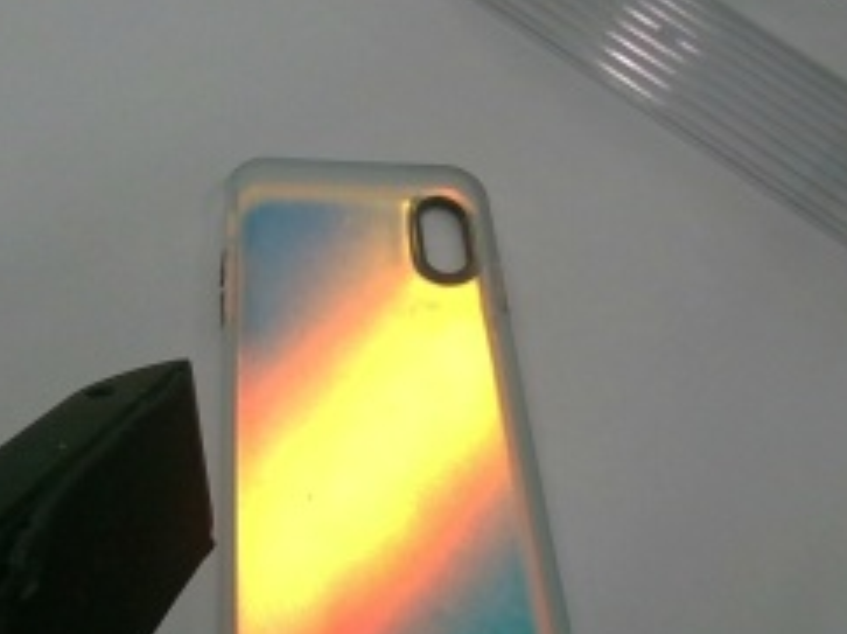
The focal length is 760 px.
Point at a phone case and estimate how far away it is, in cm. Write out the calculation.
Pixel: (393, 576)
Edges: (231, 442), (525, 436)
Span in pixels = √((525 - 231)² + (442 - 436)²) = 294 px
True span ≈ 7.3 cm
Distance = focal length × true span / span in pixels = 760 × 7.3 / 294 = 18.9 cm
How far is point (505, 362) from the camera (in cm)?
21.0
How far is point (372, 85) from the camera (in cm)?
25.2
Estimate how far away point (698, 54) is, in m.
0.304
